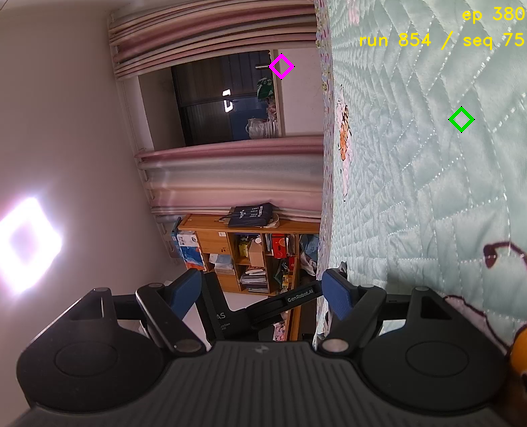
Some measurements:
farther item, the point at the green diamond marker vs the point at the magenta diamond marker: the point at the magenta diamond marker
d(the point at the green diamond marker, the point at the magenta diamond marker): 7 ft
